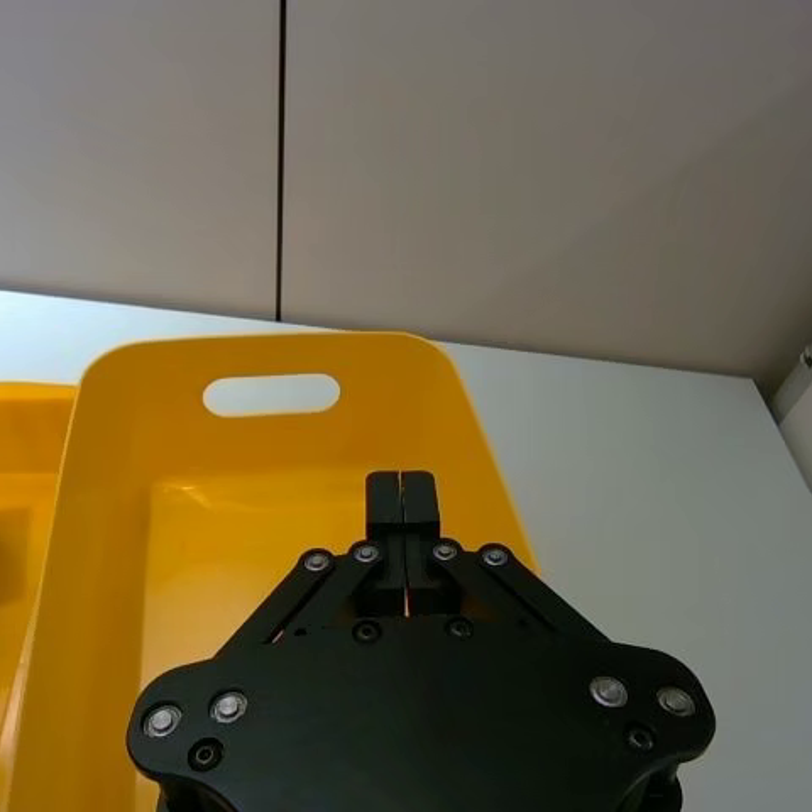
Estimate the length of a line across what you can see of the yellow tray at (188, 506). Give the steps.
Real span ~ 23.9 cm
Edge pixels: (30, 646), (454, 370)
Apparent span = sqrt((454 - 30)**2 + (646 - 370)**2) = 506 px
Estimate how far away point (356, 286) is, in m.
0.538
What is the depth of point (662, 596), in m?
0.430
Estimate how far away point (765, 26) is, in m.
0.394
